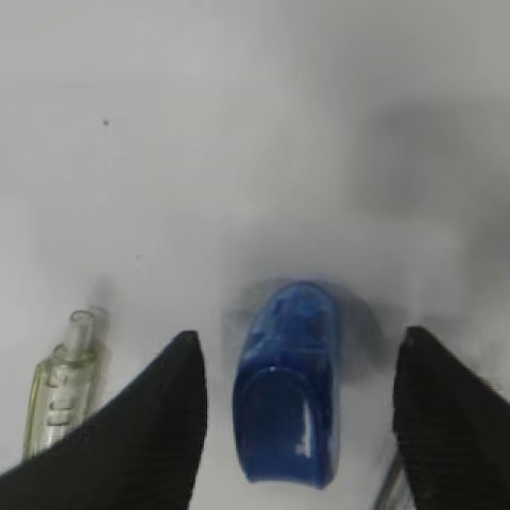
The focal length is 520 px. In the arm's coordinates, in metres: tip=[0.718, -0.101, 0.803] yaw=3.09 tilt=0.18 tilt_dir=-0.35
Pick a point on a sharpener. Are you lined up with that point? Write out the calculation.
Sharpener: pixel (287, 383)
Spot straight below the gripper: (297, 344)
Error right in the image: about 0.003 m
Error up in the image: about 0.009 m, ignoring height (the point only appears below the landing spot because of the viewpoint)
Image right, in the arm's axes = (cos(yaw), sin(yaw)) = (cos(3.09), sin(3.09)) = (-0.999, 0.052)
Image up, in the arm's axes = (-sin(yaw), cos(yaw)) = (-0.052, -0.999)
Move = error right * image right + error up * image up = 0.003 * (-0.999, 0.052) + 0.009 * (-0.052, -0.999) = (-0.003, -0.009) m
New position = tip + move = (0.718, -0.101) + (-0.003, -0.009) = (0.715, -0.110) m
Length of the move = sqrt((-0.003)^2 + (-0.009)^2) = 0.009 m
Lined up (within 0.02 m)? 0.009 < 0.02, so yes
